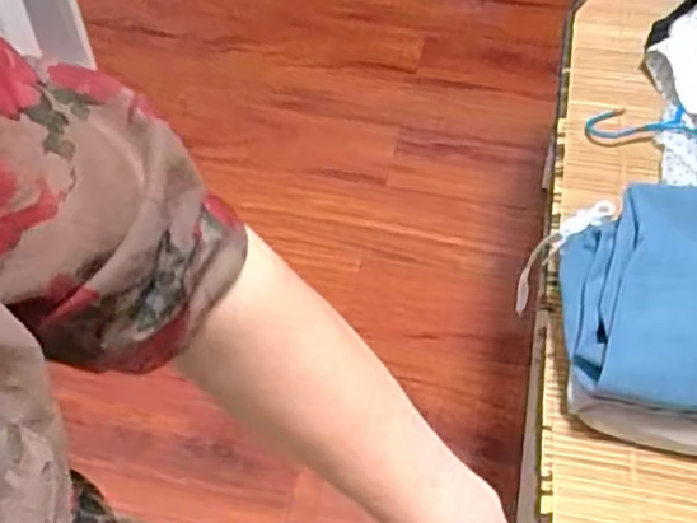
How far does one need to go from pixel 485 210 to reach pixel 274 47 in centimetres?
57.3

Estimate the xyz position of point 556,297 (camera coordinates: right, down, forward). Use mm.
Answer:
(190, 32, 732)

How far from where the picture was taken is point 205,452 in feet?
3.641

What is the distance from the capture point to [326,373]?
399 mm

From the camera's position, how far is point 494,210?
1299 mm

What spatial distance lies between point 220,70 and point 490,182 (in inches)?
24.00

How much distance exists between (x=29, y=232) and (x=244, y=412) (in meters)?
0.164

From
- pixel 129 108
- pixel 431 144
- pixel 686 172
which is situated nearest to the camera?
pixel 129 108

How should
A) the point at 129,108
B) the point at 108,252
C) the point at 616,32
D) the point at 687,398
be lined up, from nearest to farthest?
the point at 108,252 < the point at 129,108 < the point at 687,398 < the point at 616,32

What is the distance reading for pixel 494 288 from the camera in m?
1.218

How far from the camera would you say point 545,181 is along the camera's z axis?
1.310 meters

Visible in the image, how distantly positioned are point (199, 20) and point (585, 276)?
50.23 inches

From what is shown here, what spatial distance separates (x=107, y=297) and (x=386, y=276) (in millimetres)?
939

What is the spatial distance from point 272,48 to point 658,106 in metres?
0.904

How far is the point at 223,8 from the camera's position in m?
1.682

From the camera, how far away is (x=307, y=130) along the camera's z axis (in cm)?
144.0

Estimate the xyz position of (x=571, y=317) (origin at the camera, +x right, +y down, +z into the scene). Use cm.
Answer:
(18.6, 4.6, 66.9)

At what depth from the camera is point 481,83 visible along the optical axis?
1489 mm

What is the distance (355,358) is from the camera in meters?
0.408

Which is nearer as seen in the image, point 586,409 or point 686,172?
point 586,409

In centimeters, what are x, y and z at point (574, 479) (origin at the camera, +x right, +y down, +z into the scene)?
(17.4, 16.5, 63.1)

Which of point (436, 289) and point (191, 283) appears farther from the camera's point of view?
point (436, 289)

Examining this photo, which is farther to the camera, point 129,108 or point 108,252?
point 129,108
